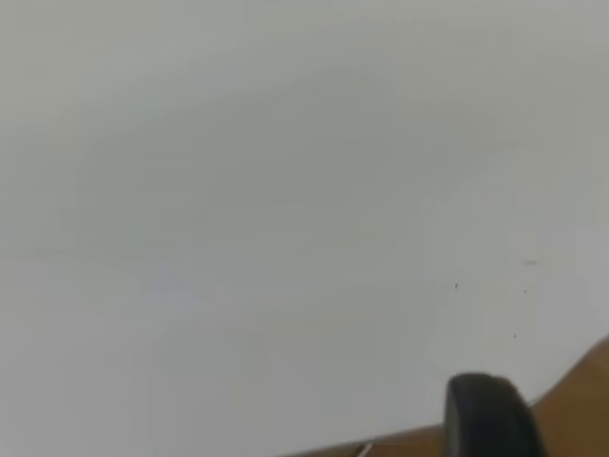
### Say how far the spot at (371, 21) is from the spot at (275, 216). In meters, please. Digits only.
0.109

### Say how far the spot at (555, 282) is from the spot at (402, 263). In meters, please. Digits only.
0.068

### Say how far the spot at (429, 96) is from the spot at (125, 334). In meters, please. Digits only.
0.181

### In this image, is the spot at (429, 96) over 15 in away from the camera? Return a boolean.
True

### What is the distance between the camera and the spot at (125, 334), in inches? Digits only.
18.6

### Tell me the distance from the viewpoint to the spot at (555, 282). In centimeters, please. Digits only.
46.3

